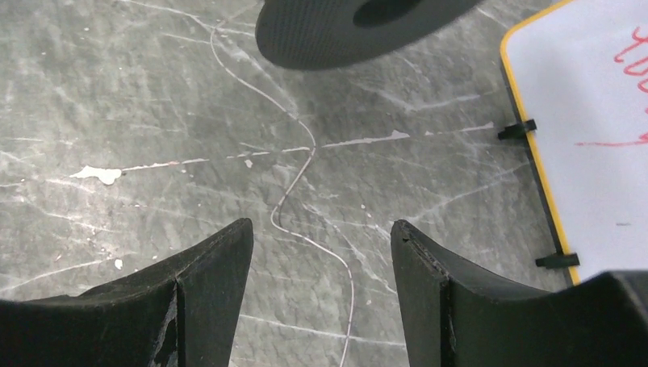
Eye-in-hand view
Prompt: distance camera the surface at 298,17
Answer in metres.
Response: Approx. 0.22 metres.

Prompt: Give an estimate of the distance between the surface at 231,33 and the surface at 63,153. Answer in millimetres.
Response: Approx. 200 millimetres.

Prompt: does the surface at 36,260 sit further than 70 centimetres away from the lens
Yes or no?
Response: No.

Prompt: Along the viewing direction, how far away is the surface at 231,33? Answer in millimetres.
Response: Approx. 380 millimetres.

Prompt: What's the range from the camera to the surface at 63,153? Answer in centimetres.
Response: Approx. 32 centimetres.

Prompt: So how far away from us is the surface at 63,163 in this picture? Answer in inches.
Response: Approx. 12 inches.

